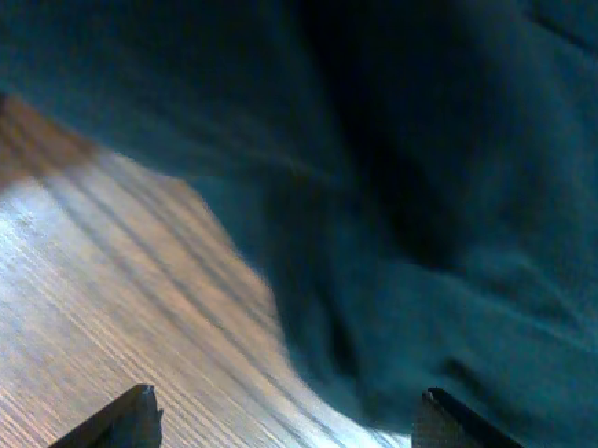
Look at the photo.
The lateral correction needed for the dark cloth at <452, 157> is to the right.
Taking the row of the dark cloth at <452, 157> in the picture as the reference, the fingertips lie below it.
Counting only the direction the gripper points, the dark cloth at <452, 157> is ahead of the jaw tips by 64 mm.
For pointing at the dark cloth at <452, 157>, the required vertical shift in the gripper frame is up.
